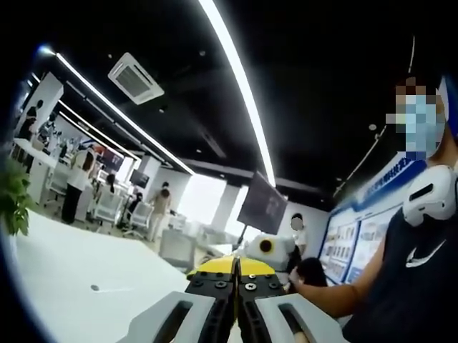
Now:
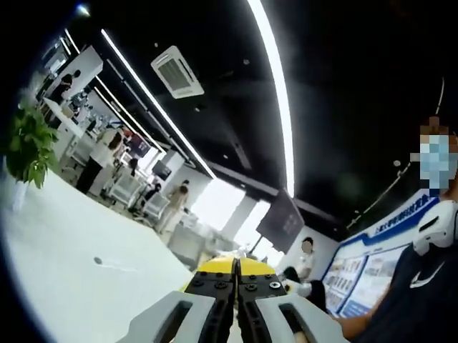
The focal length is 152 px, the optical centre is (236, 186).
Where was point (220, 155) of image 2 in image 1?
[193, 150]
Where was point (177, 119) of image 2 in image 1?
[145, 124]
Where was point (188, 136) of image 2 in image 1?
[158, 139]
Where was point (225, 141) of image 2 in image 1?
[195, 135]
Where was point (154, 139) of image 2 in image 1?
[127, 149]
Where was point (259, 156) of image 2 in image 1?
[231, 144]
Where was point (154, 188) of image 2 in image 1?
[136, 198]
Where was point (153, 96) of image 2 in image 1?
[116, 107]
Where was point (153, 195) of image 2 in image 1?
[136, 205]
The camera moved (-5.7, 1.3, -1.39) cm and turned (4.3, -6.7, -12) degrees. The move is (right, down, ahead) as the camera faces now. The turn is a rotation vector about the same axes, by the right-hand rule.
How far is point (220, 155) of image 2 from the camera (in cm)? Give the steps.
In image 1: (193, 150)
Lens distortion: small
Without the rotation = (193, 150) rotated by (-4.3, 6.7, 12) degrees = (219, 156)
Disparity in x = 219 - 220 = -1 px, too small to triangulate
Depth by eye ≈ 427.8 cm
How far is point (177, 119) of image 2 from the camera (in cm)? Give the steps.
In image 1: (145, 124)
Lens distortion: too large to triangulate
Depth by eye ≈ 362.6 cm
